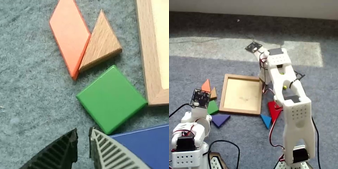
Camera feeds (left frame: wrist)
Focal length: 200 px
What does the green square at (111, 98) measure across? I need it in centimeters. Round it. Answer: 3cm.
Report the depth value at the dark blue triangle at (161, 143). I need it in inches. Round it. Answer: 5in.
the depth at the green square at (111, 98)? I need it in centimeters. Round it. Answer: 14cm.
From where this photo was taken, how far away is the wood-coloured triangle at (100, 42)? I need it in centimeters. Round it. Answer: 15cm.
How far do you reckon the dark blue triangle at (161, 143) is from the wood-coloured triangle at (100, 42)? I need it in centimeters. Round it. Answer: 8cm.
